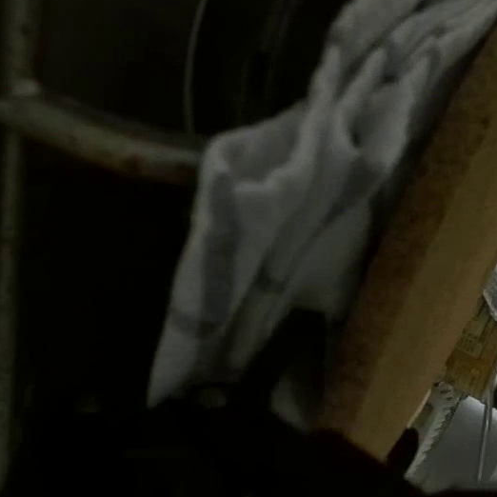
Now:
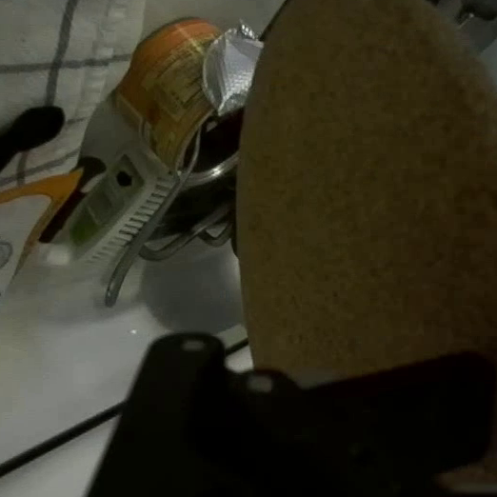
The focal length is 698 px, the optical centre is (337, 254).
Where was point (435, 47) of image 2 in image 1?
moved
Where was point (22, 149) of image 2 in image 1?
hidden
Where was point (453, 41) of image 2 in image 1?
moved
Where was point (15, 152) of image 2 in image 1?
hidden
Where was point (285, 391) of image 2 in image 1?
on the gripper
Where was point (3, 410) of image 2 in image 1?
out of view
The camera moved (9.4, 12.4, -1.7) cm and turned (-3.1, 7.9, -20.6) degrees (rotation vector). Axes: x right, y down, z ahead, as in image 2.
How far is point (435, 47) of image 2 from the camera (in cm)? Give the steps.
Match in image 1: it moved, so can't triangulate
Depth ≈ 13.2 cm
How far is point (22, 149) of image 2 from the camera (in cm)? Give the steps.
Match in image 1: hidden, so can't triangulate
Depth ≈ 31.8 cm
